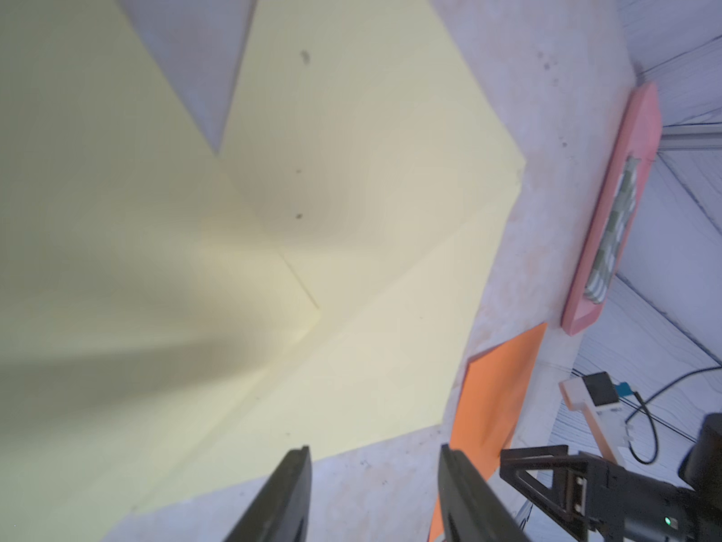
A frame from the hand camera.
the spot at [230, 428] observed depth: 10.6 cm
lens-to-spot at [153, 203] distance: 7.7 cm
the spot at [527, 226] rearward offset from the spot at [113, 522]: 15.8 cm
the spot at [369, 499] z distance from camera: 18.3 cm
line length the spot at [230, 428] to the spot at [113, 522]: 3.7 cm
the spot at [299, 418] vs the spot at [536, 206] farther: The spot at [536, 206]
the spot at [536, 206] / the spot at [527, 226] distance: 1.9 cm
